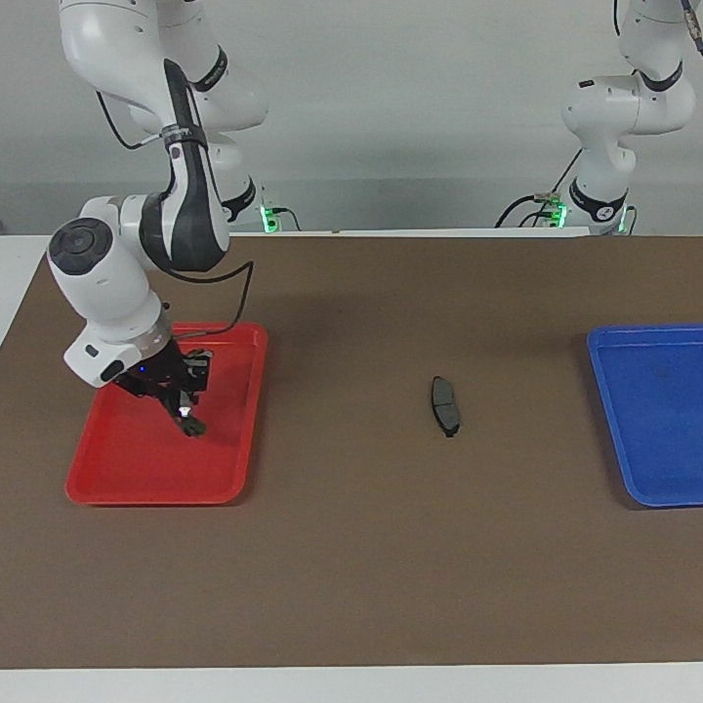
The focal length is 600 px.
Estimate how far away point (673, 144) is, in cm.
184.8
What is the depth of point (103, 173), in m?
1.832
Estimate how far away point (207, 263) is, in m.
0.750
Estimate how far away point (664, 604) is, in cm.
83.2
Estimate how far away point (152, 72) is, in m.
0.714
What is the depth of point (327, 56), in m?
1.564
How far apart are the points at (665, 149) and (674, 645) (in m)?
1.524
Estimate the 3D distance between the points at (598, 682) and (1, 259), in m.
1.281
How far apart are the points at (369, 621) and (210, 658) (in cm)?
21.0
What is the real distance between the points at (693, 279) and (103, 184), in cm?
170.4
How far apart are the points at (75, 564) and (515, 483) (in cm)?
64.8
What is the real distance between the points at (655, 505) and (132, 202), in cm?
83.6
